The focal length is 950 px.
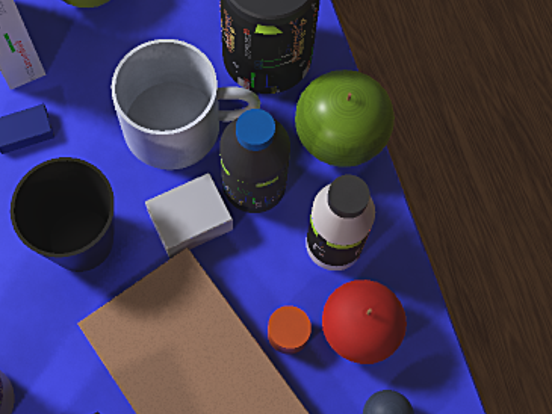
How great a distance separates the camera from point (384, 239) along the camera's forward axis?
0.84 meters

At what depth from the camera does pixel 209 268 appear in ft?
2.70

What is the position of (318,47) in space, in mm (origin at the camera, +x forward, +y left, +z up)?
(893, -40, 150)

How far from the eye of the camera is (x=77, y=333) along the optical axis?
0.80 meters

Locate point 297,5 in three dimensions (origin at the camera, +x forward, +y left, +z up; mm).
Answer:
(748, -17, 160)

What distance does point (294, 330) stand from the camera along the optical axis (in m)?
0.78

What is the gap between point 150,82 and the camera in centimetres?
86.2

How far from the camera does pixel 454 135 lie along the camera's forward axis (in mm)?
1773

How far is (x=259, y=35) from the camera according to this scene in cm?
76.6

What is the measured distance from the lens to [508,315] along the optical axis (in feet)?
5.48

